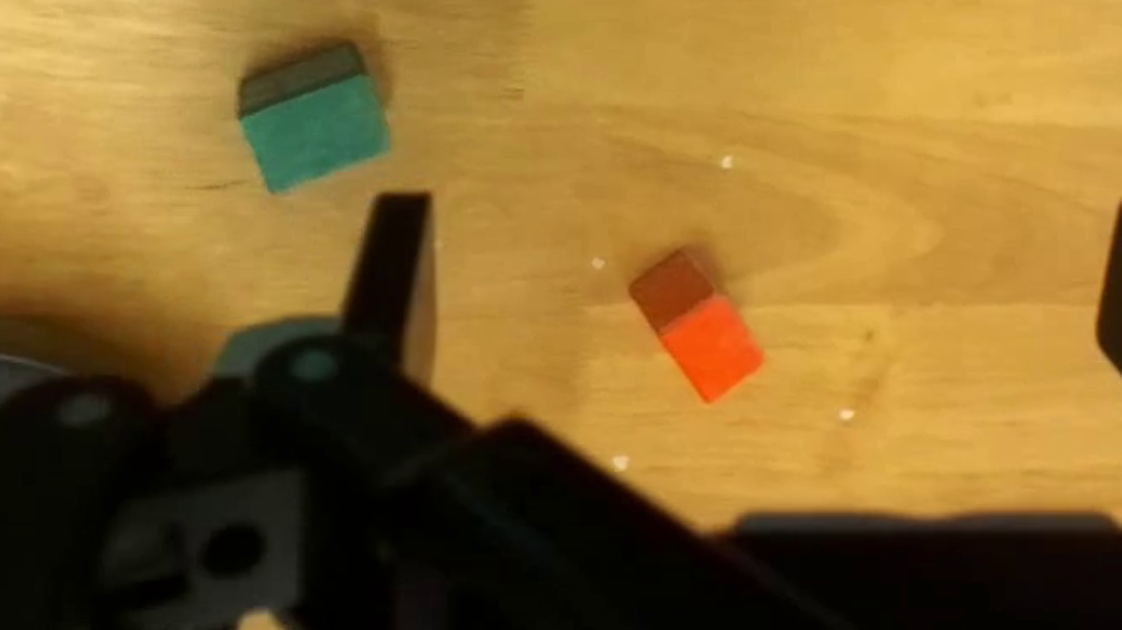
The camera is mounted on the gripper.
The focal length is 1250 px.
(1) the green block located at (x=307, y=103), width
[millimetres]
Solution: Around 40 mm, I'd say.
